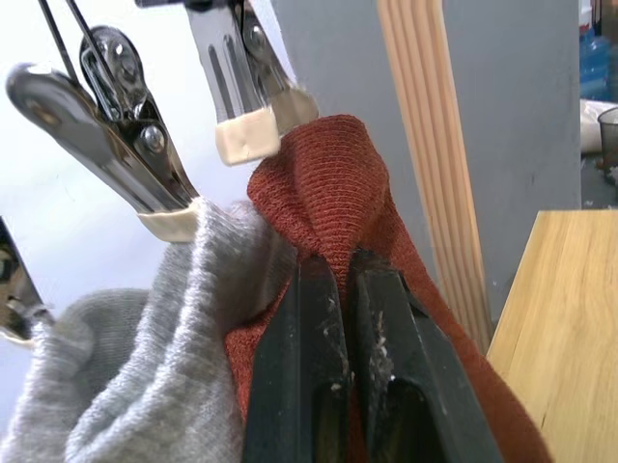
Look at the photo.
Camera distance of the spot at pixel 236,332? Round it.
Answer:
9cm
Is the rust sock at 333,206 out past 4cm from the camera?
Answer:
Yes
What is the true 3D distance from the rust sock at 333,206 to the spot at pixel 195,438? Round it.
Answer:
6cm
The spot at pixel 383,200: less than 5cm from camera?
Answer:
No
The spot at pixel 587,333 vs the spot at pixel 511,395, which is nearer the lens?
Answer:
The spot at pixel 511,395
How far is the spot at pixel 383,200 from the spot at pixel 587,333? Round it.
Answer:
26cm
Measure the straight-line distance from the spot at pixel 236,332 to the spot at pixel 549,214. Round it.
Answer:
42cm
